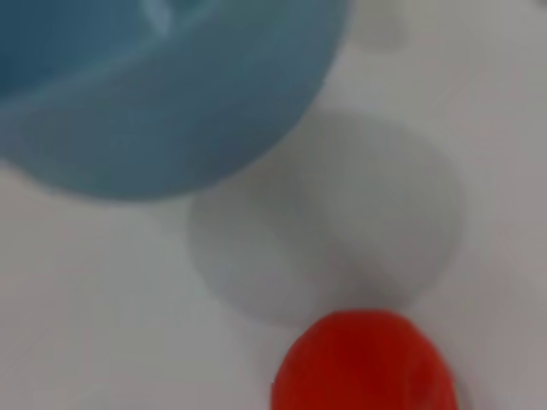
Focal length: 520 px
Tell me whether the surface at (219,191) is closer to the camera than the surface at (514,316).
No.
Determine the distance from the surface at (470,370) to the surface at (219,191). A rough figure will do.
They're about 160 millimetres apart.
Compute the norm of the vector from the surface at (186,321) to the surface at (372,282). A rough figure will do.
~95 millimetres
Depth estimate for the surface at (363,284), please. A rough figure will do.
Depth: 260 millimetres.
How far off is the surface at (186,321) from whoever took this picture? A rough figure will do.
Its depth is about 259 millimetres.
